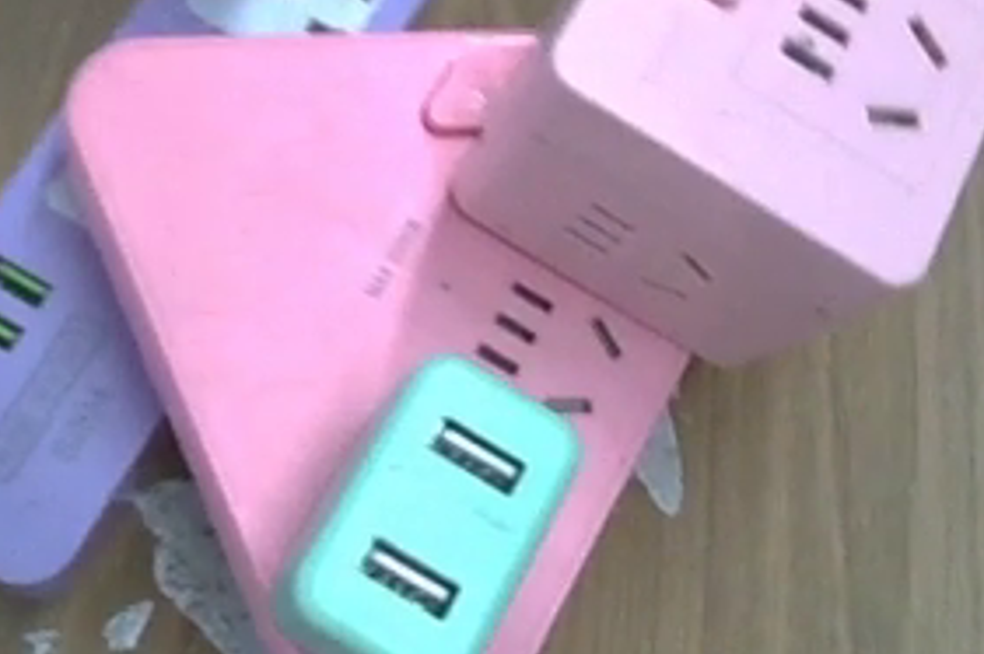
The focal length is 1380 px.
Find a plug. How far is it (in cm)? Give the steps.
Position in the image: (397, 592)
Edges: (344, 481), (520, 582)
Apparent span = sqrt((520 - 344)^2 + (582 - 481)^2) = 203 px
Real span ≈ 2.6 cm
Distance from the camera = focal length * real span / apparent span = 1380 * 2.6 / 203 = 17.7 cm
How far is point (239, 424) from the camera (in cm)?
21.8
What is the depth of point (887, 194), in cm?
18.6
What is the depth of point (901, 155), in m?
0.189
